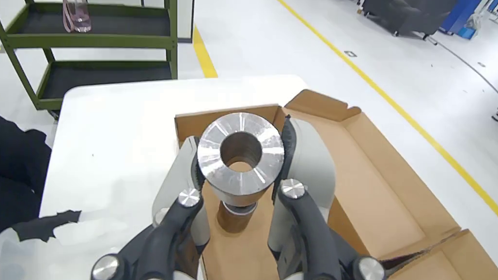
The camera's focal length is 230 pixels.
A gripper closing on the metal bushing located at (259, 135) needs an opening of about 4 cm.
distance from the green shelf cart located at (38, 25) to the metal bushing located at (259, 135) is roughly 132 cm
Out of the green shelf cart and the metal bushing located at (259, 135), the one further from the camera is the green shelf cart.
